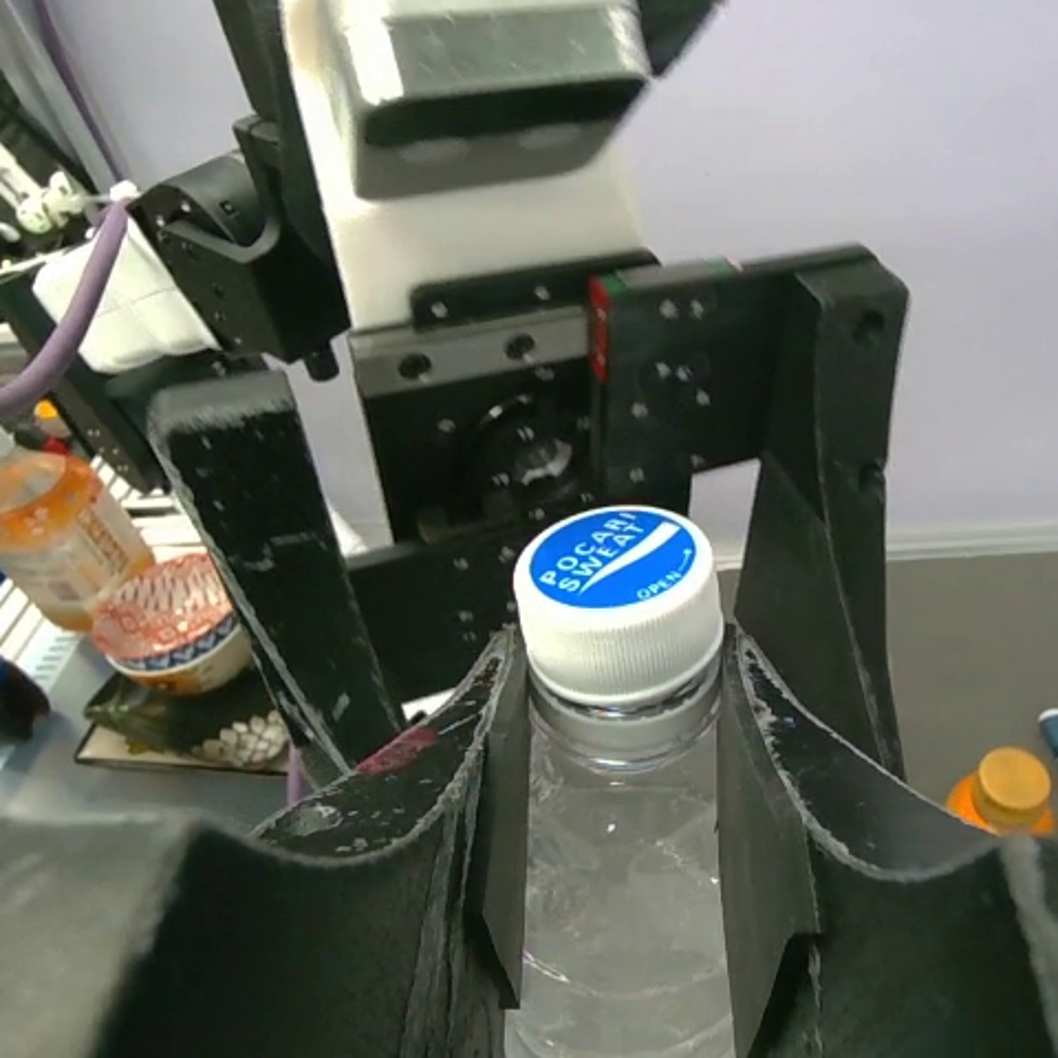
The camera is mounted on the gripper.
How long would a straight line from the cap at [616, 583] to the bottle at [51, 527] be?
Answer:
about 0.765 metres
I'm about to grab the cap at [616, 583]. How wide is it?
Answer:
about 0.028 metres
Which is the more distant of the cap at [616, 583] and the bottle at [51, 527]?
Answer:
the bottle
